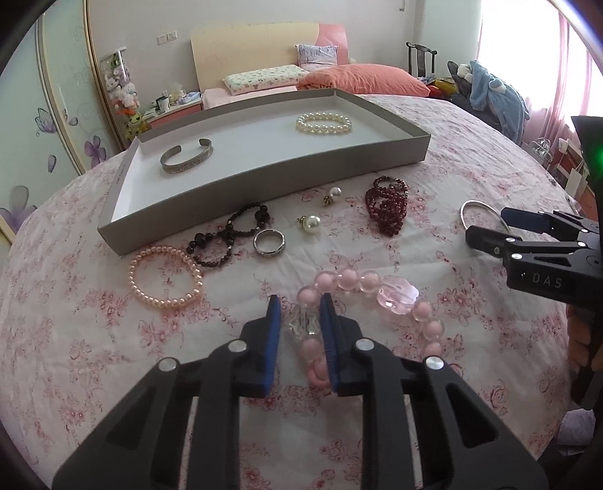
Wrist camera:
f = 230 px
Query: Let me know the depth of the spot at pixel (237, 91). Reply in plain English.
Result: The spot at pixel (237, 91) sits about 53.9 inches away.
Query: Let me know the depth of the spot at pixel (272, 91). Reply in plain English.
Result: The spot at pixel (272, 91) sits about 55.1 inches away.
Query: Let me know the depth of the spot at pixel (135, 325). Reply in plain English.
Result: The spot at pixel (135, 325) sits about 4.7 inches away.
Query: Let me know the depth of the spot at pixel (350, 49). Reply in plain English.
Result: The spot at pixel (350, 49) sits about 70.5 inches away.
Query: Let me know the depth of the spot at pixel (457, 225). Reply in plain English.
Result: The spot at pixel (457, 225) sits about 6.6 inches away.
